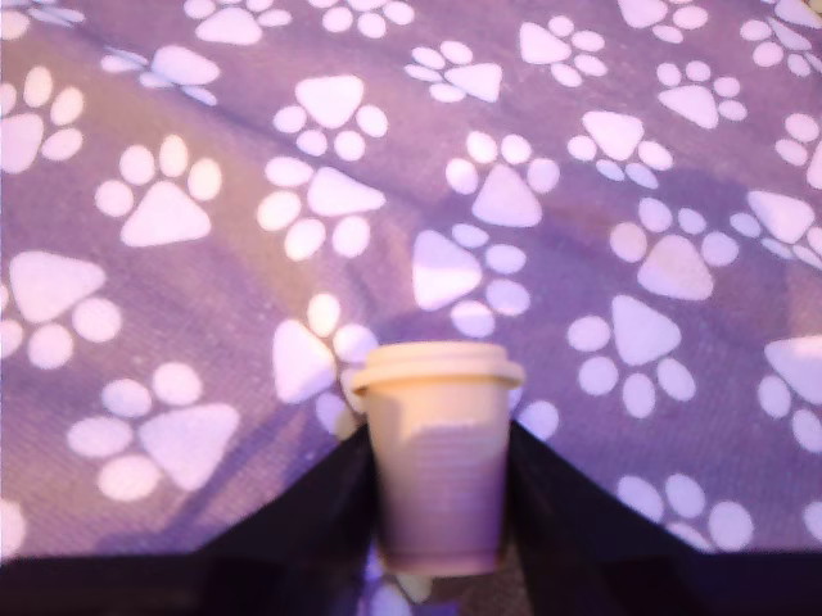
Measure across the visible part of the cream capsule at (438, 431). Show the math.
True size ~ 4.1 cm
Edge pixels: (438, 342), (438, 576)
Apparent size = 576 - 342 = 234 px
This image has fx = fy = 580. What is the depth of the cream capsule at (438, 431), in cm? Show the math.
Distance = focal length * true size / apparent size = 580 * 4.1 / 234 = 10.2 cm
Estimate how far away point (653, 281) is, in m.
0.163
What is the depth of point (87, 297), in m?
0.141
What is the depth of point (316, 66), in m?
0.183
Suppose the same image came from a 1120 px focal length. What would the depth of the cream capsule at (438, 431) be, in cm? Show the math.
Distance = focal length * true size / apparent size = 1120 * 4.1 / 234 = 19.6 cm
